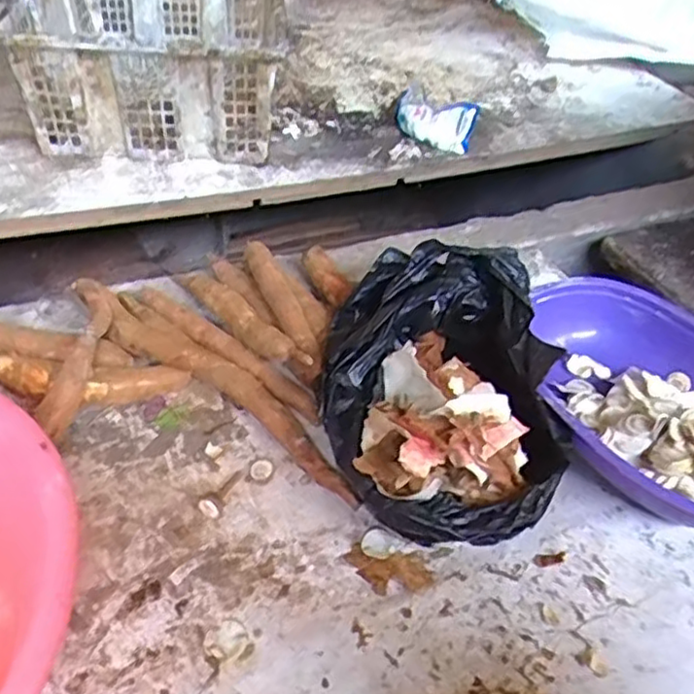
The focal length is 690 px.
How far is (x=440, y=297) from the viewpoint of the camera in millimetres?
656

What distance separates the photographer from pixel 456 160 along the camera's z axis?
99.4cm

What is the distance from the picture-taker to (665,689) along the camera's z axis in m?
0.494

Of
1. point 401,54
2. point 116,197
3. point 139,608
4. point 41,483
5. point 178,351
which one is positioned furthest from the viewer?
point 401,54

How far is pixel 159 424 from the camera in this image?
0.655 meters

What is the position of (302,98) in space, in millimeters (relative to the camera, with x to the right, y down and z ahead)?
(-71, -397, 1099)

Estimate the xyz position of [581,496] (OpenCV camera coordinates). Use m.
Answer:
(0.210, 0.133, 0.614)

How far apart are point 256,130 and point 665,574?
2.269 ft

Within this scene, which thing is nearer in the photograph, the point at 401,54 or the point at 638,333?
the point at 638,333

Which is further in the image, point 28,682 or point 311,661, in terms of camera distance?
point 311,661

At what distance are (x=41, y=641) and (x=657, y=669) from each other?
16.61 inches

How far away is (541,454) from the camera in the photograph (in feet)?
1.971

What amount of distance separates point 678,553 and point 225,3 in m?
1.091

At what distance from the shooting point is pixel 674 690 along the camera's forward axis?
494 mm

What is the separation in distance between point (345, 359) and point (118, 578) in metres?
0.258

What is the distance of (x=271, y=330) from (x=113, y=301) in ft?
0.559

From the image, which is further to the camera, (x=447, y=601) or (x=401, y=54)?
(x=401, y=54)

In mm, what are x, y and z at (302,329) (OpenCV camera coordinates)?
(-44, -18, 689)

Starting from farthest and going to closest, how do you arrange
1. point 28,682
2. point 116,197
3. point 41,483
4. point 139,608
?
point 116,197 → point 139,608 → point 41,483 → point 28,682

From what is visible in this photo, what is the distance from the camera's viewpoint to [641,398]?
0.650 m

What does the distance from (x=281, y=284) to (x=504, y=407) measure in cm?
26.5

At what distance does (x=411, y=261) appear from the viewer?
2.202ft

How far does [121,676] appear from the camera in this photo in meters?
0.483
